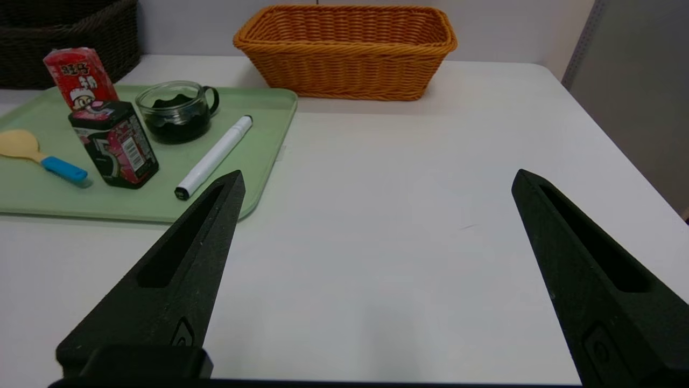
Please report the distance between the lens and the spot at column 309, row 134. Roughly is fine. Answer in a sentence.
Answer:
Looking through the camera, the spot at column 309, row 134 is about 44 centimeters away.
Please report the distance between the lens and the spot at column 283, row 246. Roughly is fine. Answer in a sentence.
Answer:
Looking through the camera, the spot at column 283, row 246 is about 30 centimeters away.
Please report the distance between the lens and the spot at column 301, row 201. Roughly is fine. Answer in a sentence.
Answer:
Looking through the camera, the spot at column 301, row 201 is about 34 centimeters away.
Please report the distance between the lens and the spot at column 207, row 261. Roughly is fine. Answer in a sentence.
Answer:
Looking through the camera, the spot at column 207, row 261 is about 9 centimeters away.
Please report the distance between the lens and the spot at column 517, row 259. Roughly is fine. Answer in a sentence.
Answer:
Looking through the camera, the spot at column 517, row 259 is about 29 centimeters away.
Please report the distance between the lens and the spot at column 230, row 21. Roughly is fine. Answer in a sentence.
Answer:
Looking through the camera, the spot at column 230, row 21 is about 61 centimeters away.
